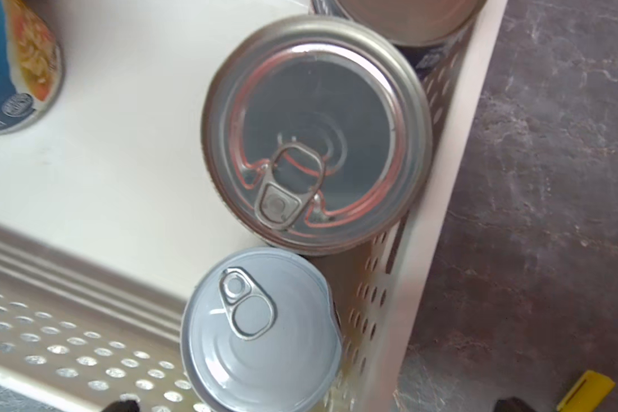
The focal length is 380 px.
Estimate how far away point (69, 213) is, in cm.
24.0
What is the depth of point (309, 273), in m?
0.18
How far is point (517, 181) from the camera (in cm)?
26.0
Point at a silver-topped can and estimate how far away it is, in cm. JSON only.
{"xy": [262, 349], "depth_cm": 17.5}
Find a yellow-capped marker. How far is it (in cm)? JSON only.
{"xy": [595, 385], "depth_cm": 23.4}
